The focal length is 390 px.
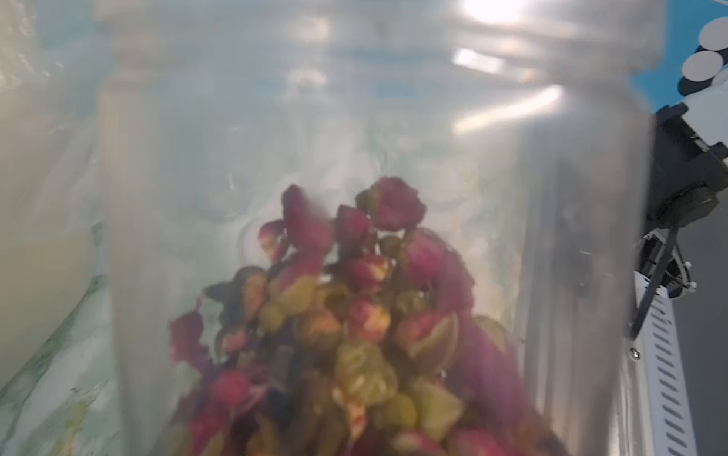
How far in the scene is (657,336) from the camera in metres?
0.430

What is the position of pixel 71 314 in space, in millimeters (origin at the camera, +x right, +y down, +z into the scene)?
(-206, 55, 280)

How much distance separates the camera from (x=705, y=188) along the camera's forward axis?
0.335 meters

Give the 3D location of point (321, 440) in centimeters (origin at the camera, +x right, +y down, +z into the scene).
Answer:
(-1.3, 6.0, 13.2)

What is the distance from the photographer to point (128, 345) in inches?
10.90

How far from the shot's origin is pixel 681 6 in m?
0.489

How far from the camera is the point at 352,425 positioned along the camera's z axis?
0.261 ft

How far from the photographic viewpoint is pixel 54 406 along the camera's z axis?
0.836 feet

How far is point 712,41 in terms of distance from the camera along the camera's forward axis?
0.501m

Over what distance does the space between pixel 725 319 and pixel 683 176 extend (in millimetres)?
230

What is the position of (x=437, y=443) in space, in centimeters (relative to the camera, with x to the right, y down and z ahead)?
(1.3, 3.6, 8.0)

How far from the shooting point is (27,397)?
253 millimetres

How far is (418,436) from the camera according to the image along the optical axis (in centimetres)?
7.7
